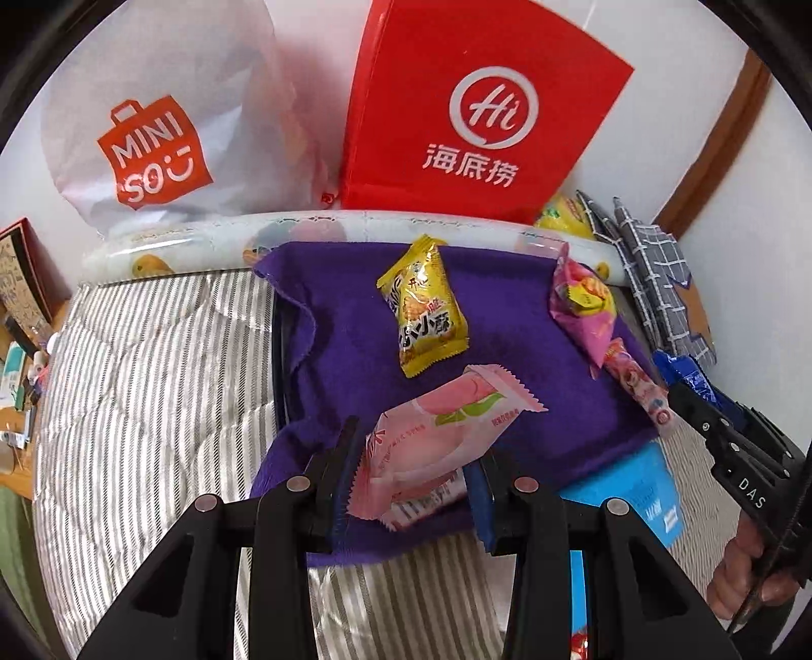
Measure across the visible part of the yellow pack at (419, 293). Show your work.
Actual size: about 8.1 cm
Edges: (407, 251), (439, 360)
Size in pixels = sqrt((439 - 407)^2 + (360 - 251)^2) = 114 px
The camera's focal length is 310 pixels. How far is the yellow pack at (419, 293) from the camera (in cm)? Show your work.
Depth = focal length * actual size / size in pixels = 310 * 8.1 / 114 = 22.0 cm
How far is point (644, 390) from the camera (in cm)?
22.7
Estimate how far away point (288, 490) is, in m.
0.070
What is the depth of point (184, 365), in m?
0.179
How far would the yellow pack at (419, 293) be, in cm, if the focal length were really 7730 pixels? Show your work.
Depth = focal length * actual size / size in pixels = 7730 * 8.1 / 114 = 549.2 cm
